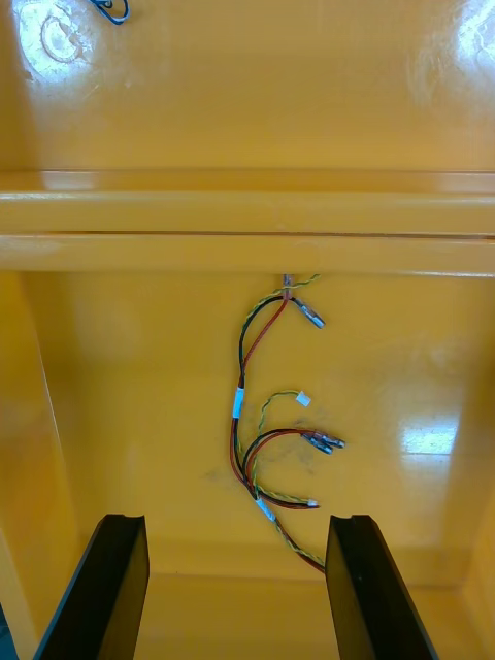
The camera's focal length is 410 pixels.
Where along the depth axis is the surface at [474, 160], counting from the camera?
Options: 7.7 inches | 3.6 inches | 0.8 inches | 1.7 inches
7.7 inches
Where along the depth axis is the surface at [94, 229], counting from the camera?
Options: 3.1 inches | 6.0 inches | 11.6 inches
6.0 inches
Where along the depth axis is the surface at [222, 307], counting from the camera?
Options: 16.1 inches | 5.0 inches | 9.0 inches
9.0 inches
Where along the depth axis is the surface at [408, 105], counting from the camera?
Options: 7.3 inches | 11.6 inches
7.3 inches
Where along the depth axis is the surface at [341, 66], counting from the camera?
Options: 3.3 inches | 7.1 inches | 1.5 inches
7.1 inches
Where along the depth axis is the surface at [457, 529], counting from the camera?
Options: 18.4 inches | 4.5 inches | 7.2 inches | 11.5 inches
11.5 inches
